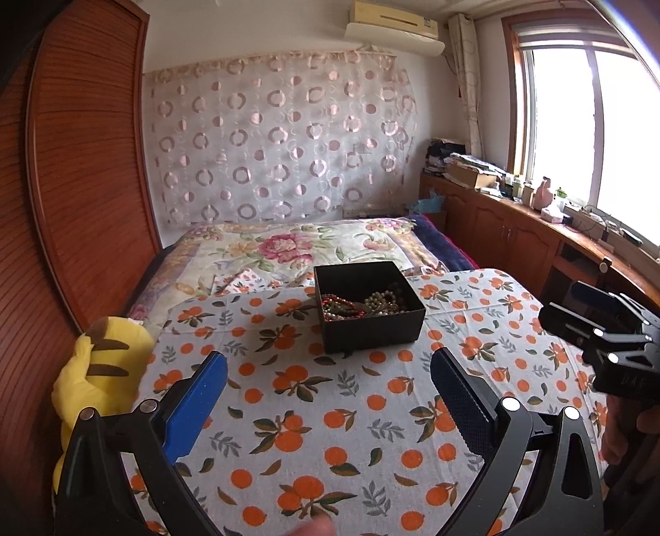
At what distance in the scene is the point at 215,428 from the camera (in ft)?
0.711

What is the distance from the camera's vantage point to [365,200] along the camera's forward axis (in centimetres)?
218.9

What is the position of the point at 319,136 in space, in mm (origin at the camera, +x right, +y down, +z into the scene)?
(-80, -1183, 1847)

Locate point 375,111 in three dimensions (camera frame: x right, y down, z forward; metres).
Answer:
(0.384, -1.427, 1.779)

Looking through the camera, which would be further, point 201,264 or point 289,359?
point 201,264

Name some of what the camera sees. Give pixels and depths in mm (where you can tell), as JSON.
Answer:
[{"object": "black open box", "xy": [371, 330], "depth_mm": 298}, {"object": "cluttered wooden counter", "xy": [536, 215], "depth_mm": 1115}, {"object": "yellow striped plush toy", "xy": [99, 371]}, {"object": "orange-print cloth", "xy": [330, 412], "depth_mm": 241}, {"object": "floral bedspread", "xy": [289, 248], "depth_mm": 1203}]

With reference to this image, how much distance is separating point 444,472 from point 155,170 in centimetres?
246.1

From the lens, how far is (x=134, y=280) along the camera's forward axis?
0.880m

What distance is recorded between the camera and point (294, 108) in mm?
1682

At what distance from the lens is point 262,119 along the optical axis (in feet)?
5.515

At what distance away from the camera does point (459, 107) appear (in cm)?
175.9

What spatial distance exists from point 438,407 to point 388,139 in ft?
7.229

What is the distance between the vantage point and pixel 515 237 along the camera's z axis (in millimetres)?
1229

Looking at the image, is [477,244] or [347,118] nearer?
[477,244]

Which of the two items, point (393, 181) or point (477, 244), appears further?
point (393, 181)

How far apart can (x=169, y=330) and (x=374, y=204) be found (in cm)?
213.1

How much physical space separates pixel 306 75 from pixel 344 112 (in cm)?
46.0

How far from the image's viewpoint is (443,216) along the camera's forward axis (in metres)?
1.890
